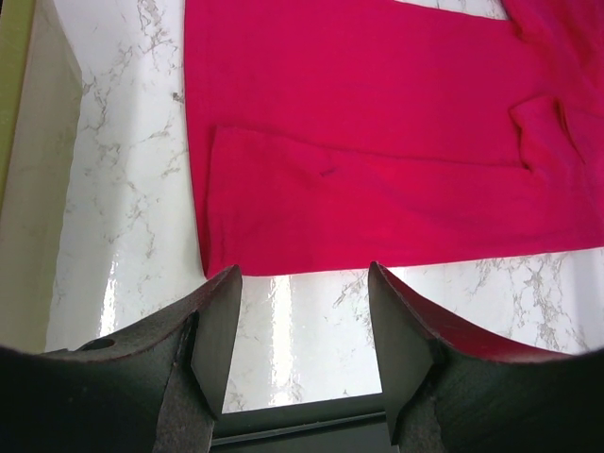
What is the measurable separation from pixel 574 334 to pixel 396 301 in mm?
534

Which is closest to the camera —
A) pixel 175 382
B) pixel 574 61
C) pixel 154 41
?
pixel 175 382

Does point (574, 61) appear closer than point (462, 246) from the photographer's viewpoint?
No

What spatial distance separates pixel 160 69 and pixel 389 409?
0.330 meters

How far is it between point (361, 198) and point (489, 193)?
0.177 metres

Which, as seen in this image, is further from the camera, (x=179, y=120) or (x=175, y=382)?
(x=179, y=120)

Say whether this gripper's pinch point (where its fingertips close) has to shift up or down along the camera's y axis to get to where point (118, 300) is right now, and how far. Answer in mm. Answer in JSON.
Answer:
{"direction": "down", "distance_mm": 41}

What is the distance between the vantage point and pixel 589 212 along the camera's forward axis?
0.515m

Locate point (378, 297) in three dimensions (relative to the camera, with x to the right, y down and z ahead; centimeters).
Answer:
(2.5, 2.4, 12.7)

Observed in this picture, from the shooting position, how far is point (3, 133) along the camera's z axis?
136mm

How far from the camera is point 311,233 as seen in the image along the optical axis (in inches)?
14.28

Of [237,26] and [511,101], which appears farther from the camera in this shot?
[511,101]

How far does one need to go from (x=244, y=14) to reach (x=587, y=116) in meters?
0.497

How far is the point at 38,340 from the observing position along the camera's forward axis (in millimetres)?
262

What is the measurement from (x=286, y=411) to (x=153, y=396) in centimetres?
31.9

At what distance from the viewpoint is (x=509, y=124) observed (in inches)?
18.62

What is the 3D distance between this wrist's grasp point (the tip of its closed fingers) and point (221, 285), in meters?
0.042

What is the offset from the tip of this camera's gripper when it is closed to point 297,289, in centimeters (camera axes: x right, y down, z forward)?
(-0.8, 4.1, 21.0)

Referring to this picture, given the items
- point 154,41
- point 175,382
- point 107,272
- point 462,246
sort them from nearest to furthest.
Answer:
point 175,382, point 107,272, point 154,41, point 462,246

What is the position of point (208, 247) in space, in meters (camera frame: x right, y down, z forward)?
(-0.087, 0.017, 0.325)

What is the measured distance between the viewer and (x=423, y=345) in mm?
78

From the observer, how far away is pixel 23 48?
143mm

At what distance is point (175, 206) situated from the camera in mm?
324

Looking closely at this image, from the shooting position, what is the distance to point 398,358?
0.100m

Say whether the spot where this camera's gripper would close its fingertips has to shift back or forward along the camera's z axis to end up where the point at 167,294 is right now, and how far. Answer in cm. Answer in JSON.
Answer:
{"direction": "forward", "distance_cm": 16.7}

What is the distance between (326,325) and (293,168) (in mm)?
158

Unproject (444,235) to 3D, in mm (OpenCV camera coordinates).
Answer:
(157, 8, 419)
